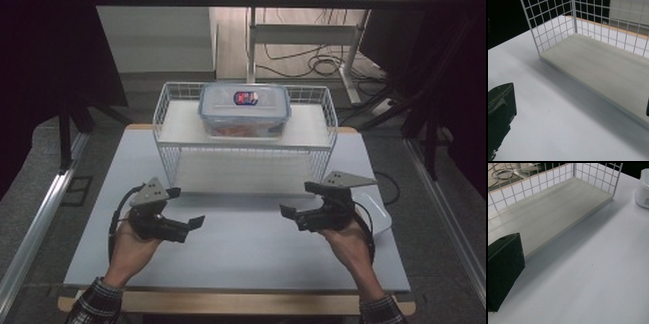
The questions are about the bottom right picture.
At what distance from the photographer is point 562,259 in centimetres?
27.6

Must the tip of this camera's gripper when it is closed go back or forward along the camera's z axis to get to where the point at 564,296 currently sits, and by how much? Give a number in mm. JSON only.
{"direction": "forward", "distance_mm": 119}

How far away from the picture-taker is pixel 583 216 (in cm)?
34.0

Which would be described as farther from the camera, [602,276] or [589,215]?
[589,215]

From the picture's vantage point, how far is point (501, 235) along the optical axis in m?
0.29

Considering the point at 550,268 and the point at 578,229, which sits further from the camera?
the point at 578,229

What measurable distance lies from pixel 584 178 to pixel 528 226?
28.8cm

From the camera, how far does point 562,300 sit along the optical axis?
0.23m

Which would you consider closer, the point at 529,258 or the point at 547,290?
the point at 547,290

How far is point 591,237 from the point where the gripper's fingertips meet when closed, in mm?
207

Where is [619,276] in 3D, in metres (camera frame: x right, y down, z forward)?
(0.092, 0.059, 0.253)

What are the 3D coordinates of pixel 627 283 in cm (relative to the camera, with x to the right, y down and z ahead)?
(10.2, 6.9, 24.5)

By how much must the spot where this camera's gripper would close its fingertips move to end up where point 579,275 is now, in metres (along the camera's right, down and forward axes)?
(0.002, 0.054, 0.144)

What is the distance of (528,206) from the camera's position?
1.164ft

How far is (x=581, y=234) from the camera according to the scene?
1.047ft

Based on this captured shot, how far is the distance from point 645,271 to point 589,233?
0.451 feet

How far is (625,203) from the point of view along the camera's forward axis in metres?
0.40

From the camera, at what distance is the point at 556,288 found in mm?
239

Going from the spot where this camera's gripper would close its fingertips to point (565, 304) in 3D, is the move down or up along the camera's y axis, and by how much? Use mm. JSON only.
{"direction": "down", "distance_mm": 91}

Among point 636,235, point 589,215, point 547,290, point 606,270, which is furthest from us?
point 589,215

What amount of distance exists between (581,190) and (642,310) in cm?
32.7

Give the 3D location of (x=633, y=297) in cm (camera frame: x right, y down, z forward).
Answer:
(10.5, 8.8, 22.9)

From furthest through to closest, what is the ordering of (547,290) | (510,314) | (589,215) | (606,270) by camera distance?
(589,215)
(606,270)
(547,290)
(510,314)

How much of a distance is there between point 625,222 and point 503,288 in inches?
13.02

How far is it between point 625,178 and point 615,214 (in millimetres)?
227

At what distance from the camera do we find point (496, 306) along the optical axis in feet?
0.23

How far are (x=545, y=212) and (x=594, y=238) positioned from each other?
126 mm
